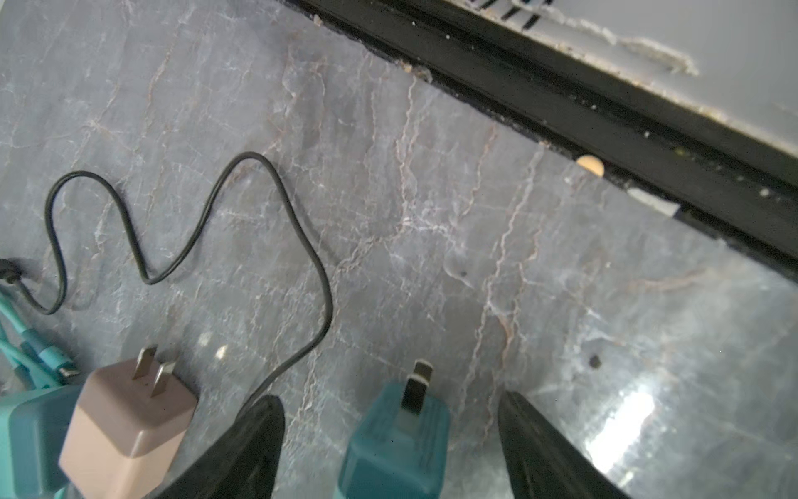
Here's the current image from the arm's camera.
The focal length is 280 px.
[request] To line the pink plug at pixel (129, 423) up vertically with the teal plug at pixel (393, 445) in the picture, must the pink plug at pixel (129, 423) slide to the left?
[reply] no
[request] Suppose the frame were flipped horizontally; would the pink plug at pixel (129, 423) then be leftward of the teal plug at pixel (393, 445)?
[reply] no
